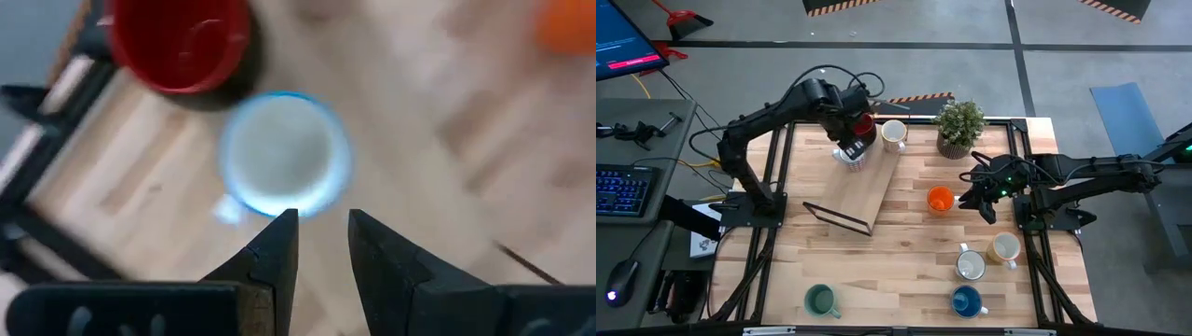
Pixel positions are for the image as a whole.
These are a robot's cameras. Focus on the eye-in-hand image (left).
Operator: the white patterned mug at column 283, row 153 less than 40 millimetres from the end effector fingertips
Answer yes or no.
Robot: no
